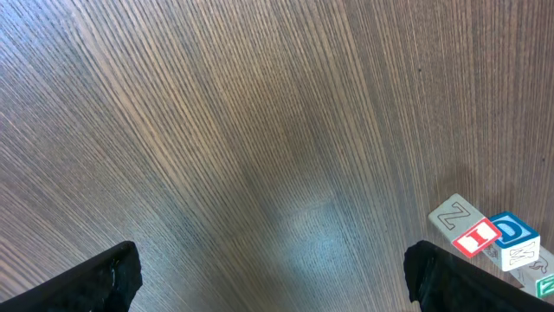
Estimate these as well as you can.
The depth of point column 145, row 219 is 20 centimeters.
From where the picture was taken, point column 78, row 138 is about 16 centimeters away.
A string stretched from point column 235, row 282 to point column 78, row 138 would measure 16 centimeters.
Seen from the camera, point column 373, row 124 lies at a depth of 18 centimeters.
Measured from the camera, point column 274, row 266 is 23 centimeters away.
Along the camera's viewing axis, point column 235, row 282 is 24 centimeters out.
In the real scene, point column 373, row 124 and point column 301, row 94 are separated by 5 centimeters, point to point.
